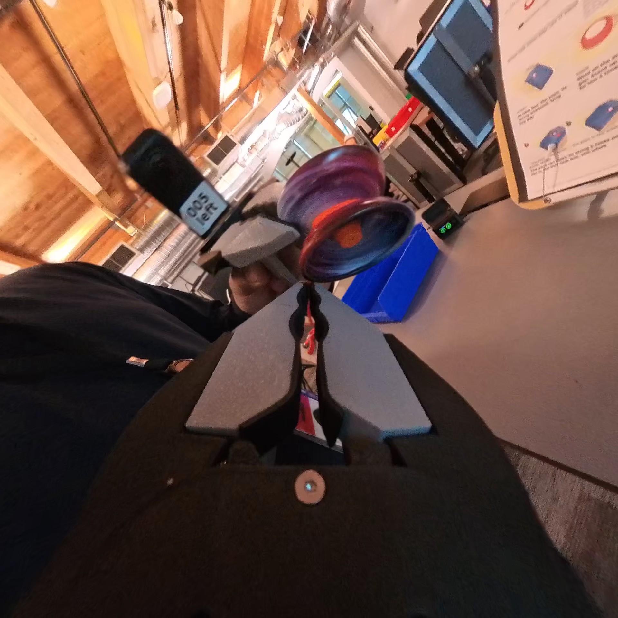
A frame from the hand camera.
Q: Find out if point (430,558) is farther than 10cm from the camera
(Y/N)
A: N
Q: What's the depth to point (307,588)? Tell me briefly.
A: It's 3.8cm away.
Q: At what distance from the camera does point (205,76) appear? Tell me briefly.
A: Depth: 398.8cm.
